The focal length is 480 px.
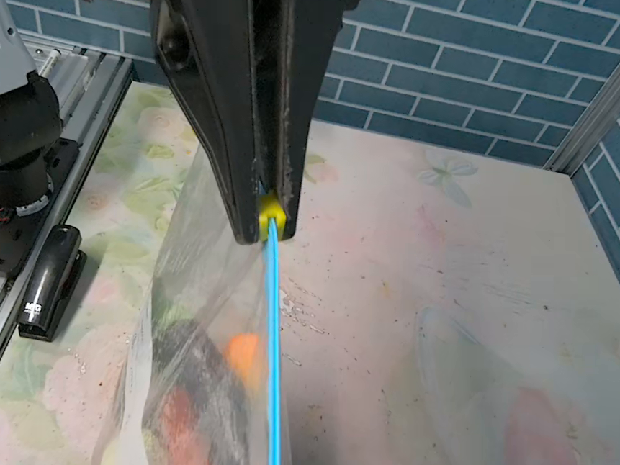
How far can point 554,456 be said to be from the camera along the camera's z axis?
0.50 m

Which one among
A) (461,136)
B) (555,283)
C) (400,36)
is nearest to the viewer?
(555,283)

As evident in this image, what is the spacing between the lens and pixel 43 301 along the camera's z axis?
1.390ft

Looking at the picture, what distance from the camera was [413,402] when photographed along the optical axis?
19.51 inches

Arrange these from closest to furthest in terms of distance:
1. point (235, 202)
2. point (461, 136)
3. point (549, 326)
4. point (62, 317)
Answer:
1. point (235, 202)
2. point (62, 317)
3. point (549, 326)
4. point (461, 136)

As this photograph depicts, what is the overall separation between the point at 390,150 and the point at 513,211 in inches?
7.59

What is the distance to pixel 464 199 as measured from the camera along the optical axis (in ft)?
2.38

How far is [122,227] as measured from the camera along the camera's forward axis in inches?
21.26

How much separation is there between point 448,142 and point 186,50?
2.515 ft

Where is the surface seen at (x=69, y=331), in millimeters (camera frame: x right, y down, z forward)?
(-231, 90, 446)

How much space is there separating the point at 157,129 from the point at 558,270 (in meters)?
0.57

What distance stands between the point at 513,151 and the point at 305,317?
1.758ft

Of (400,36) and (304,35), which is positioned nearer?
(304,35)

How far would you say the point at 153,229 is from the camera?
21.63 inches

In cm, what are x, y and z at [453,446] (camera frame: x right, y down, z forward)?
(13.5, 19.2, 47.6)

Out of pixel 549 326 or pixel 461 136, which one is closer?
pixel 549 326

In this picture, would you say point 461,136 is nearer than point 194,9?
No

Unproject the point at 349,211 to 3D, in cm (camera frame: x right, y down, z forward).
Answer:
(5.0, -2.4, 65.1)

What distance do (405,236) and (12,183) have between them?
46.1 centimetres

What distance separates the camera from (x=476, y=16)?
27.93 inches

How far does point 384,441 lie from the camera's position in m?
0.46

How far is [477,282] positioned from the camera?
625 millimetres

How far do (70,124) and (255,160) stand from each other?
573 mm
